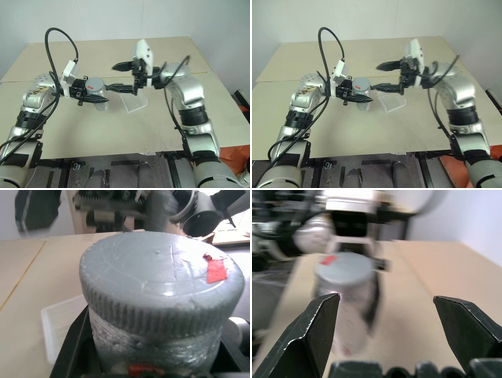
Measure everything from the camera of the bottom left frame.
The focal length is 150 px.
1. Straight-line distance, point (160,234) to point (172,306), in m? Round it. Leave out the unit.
0.04
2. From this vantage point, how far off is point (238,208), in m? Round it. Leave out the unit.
0.25
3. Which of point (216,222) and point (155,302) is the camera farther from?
point (216,222)
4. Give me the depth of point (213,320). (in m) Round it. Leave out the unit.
0.05
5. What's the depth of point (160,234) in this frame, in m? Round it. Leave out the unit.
0.07
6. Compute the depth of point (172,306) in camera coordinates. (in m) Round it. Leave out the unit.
0.05
